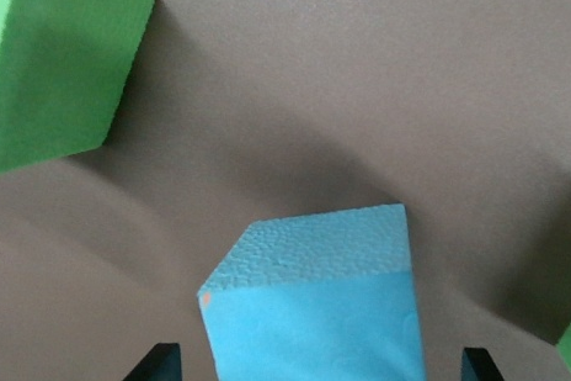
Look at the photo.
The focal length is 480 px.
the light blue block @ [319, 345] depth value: 0.129 m
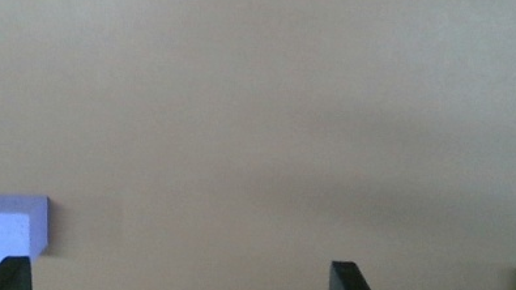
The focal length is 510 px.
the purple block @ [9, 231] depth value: 0.535 m
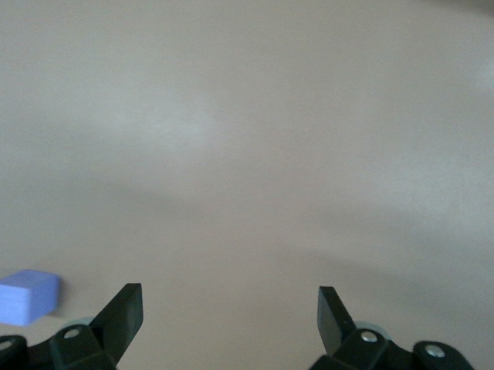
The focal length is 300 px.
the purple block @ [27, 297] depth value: 0.439 m
